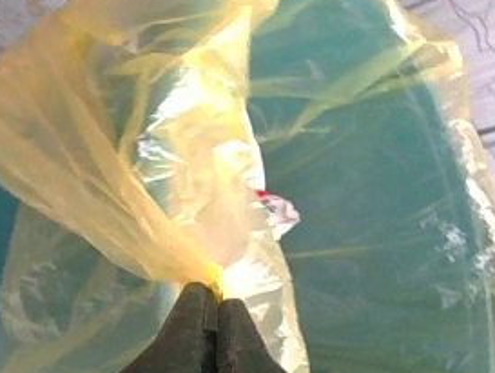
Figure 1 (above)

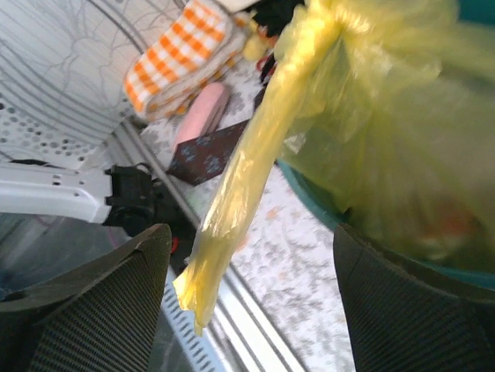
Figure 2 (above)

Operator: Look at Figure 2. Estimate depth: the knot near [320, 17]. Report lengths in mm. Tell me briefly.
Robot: 145 millimeters, roughly.
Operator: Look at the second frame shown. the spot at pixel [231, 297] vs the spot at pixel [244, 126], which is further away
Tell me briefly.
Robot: It would be the spot at pixel [244, 126].
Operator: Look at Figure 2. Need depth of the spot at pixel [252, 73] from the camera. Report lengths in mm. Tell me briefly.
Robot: The camera is 662 millimeters from the spot at pixel [252, 73].
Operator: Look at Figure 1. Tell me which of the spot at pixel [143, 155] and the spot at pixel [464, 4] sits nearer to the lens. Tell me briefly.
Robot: I'd say the spot at pixel [143, 155].
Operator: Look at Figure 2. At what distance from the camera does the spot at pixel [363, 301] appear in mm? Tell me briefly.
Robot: Its depth is about 107 millimeters.
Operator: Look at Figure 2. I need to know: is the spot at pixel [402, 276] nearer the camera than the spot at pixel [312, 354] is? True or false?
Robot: True.
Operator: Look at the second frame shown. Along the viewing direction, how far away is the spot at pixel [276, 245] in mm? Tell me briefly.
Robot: It's 502 millimeters away.
